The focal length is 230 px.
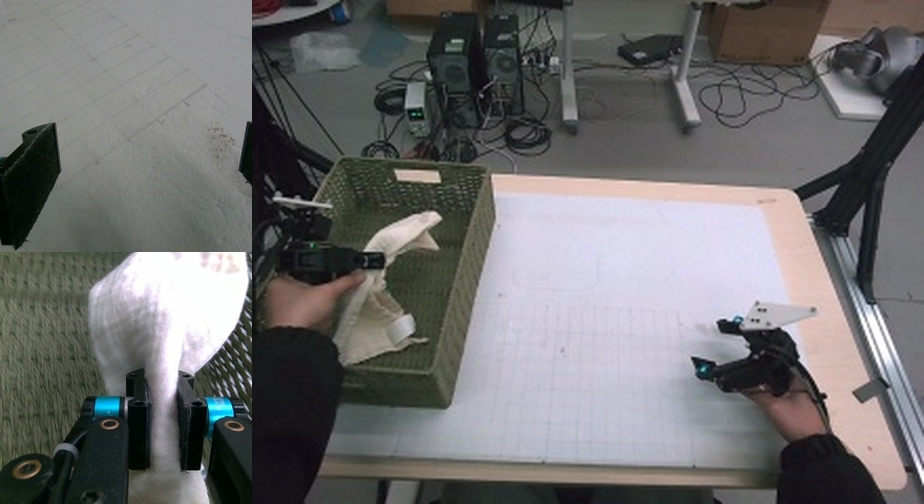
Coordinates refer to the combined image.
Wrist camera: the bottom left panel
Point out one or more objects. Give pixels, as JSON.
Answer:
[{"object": "white fabric", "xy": [165, 320]}]

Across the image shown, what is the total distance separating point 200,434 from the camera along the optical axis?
7.7cm

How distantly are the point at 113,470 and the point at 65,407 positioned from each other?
14.2 cm

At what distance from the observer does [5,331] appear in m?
0.19

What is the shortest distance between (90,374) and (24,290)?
99 millimetres

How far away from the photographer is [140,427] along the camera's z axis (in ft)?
0.26

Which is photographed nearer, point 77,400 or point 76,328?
point 77,400

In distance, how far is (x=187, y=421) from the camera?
77 millimetres

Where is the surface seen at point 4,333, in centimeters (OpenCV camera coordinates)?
(-10.0, -3.7, 19.3)

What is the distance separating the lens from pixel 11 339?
0.636ft

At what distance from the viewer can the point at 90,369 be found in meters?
0.20

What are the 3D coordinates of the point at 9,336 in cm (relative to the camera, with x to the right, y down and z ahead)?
(-9.7, -3.5, 19.4)

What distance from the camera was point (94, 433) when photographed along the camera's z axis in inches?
2.58

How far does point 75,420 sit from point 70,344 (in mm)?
68

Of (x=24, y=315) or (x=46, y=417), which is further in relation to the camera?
(x=24, y=315)

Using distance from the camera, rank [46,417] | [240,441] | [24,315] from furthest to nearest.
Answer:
1. [24,315]
2. [46,417]
3. [240,441]

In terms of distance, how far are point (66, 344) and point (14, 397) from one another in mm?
62

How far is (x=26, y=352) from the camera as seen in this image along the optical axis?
193mm
